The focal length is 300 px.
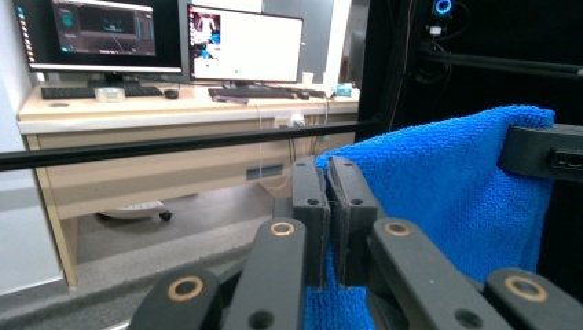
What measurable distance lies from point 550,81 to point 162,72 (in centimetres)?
157.2

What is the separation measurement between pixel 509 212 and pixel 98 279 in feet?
5.023

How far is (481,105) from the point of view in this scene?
3.888 ft

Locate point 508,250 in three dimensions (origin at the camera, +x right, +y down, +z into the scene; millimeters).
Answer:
(124, 49, 169)

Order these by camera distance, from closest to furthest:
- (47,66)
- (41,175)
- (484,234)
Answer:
(484,234)
(41,175)
(47,66)

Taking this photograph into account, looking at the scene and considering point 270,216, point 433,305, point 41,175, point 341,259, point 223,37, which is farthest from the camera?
point 270,216

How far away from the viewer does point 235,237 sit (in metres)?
1.620

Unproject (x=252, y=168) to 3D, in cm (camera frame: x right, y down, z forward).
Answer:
(-19.8, 1.6, 149.5)

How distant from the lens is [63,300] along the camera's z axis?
116.3 centimetres

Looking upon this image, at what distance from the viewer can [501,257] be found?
171 millimetres

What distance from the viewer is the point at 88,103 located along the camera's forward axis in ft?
3.615

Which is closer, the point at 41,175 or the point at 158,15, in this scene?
the point at 41,175

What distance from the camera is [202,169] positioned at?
53.41 inches

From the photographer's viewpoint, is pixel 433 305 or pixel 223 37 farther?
pixel 223 37

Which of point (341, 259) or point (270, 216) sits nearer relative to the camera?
point (341, 259)

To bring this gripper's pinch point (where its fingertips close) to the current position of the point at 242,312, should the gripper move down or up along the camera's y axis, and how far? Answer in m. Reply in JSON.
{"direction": "down", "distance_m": 0.016}

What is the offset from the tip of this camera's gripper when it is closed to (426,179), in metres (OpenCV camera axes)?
(0.057, 0.000, 0.034)

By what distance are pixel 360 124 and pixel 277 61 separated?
668mm

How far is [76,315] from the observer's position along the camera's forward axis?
1.110m

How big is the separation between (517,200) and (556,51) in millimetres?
1165

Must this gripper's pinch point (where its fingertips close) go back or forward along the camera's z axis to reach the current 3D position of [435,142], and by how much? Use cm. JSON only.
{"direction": "forward", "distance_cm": 2.9}

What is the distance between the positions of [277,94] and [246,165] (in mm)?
418

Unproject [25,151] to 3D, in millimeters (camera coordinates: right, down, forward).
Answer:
(-663, -33, 737)

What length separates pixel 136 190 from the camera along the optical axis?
1238 mm

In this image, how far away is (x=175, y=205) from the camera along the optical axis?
1837 mm

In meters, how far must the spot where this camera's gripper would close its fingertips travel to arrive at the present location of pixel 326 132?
1.127

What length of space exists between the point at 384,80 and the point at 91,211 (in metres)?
1.330
